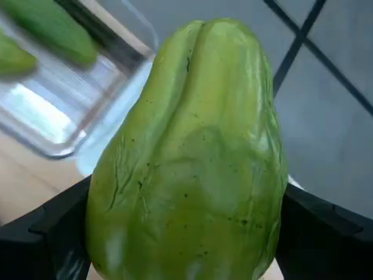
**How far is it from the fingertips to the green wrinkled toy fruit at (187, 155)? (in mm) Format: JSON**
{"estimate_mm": 43}

